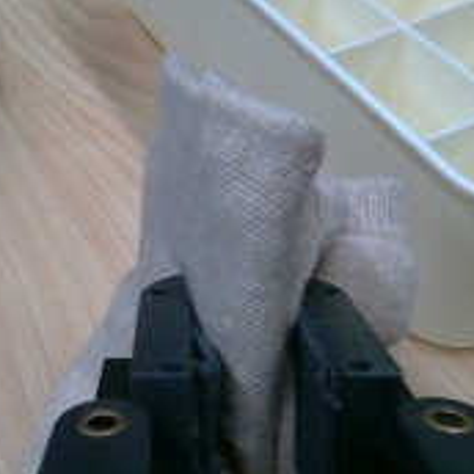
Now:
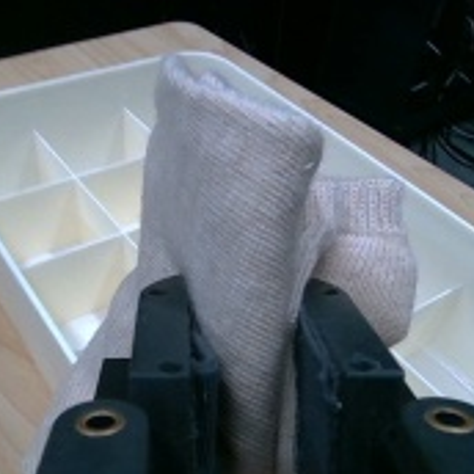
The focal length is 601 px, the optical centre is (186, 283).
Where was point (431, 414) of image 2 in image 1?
on the gripper
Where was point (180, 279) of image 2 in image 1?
on the gripper
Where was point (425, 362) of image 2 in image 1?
out of view
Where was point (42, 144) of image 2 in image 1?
out of view
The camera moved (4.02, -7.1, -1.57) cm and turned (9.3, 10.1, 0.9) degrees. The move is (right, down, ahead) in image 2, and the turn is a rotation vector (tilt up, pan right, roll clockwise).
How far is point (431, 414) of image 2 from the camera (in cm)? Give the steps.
Same point in image 1: it moves with the camera, so can't triangulate
Estimated depth ≈ 6.8 cm
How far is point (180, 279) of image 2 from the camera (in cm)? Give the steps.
Same point in image 1: it moves with the camera, so can't triangulate
Estimated depth ≈ 9.8 cm
